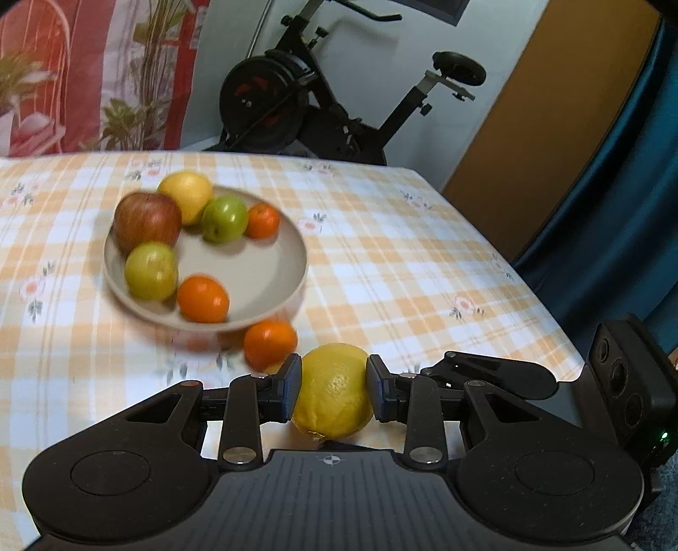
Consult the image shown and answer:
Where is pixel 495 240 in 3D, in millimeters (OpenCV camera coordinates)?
(503, -142, 879)

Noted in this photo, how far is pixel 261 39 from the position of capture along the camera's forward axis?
1.242m

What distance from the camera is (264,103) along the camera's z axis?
1.195 m

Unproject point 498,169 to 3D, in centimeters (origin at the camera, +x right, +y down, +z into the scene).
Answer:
(47.1, -33.0, 76.1)

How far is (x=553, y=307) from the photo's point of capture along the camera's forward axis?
0.627 m

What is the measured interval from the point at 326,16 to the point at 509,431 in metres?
1.701

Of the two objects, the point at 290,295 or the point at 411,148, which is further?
the point at 411,148

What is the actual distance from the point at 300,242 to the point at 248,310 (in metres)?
0.094

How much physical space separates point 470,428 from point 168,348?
0.218 meters

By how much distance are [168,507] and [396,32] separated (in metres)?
1.590

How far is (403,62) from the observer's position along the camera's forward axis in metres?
1.135

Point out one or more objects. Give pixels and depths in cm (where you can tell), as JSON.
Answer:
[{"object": "orange", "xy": [270, 344], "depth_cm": 22.4}, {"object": "blue curtain", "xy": [626, 190]}, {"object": "beige plate", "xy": [271, 263], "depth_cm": 31.3}, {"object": "yellow lemon", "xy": [333, 391], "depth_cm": 14.2}, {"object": "exercise bike", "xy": [321, 98], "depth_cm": 112.6}, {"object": "red apple", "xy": [147, 221], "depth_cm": 22.5}]

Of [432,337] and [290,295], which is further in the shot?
[432,337]

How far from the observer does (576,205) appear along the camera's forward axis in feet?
2.231

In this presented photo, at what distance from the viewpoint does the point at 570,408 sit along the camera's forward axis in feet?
0.482

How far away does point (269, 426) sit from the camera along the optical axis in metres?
0.208

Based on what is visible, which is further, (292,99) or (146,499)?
(292,99)

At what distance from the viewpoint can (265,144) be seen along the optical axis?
4.426ft
